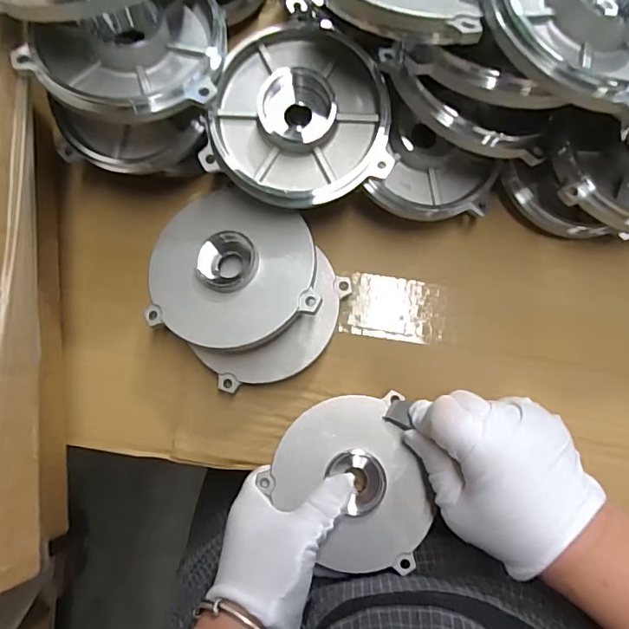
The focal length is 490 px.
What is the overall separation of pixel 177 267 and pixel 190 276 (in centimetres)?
1.2

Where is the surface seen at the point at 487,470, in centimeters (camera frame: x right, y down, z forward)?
(9.5, 8.6, 27.1)

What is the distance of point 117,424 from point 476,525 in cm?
25.3

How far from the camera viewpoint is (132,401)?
0.361 meters

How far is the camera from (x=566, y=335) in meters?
0.350

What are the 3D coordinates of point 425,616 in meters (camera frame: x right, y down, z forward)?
(0.061, 0.164, 0.267)

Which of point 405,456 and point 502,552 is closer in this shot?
point 502,552

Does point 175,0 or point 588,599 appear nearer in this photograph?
point 588,599

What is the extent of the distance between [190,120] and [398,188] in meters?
0.145

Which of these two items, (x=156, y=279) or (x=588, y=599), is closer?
(x=588, y=599)

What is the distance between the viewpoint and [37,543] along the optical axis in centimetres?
25.3

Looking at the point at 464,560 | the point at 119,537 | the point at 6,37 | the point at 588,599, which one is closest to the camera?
the point at 588,599

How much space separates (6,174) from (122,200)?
127 millimetres

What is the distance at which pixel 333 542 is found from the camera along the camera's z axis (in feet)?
1.059

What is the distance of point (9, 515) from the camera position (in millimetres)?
242

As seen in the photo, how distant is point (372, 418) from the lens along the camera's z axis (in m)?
0.341

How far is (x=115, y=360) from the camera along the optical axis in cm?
36.6

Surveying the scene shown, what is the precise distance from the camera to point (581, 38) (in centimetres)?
24.2

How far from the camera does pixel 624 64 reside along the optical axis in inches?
9.71

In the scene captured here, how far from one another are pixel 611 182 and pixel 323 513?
280mm

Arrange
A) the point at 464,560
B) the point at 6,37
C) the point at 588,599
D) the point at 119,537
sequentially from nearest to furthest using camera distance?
the point at 588,599 < the point at 6,37 < the point at 464,560 < the point at 119,537

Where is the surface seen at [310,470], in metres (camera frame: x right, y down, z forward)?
(-0.003, 0.106, 0.333)

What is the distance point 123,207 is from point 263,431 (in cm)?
21.0
